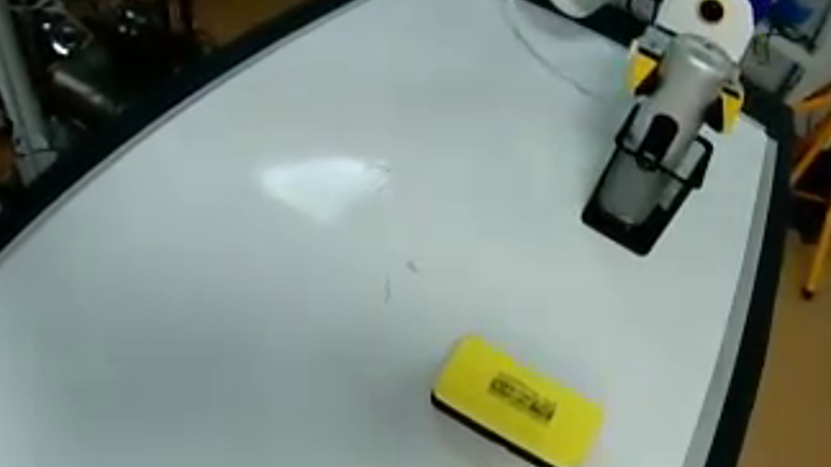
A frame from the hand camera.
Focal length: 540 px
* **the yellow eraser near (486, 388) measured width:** 52 millimeters
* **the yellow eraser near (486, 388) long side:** 109 millimeters
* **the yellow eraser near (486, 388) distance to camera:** 349 millimeters
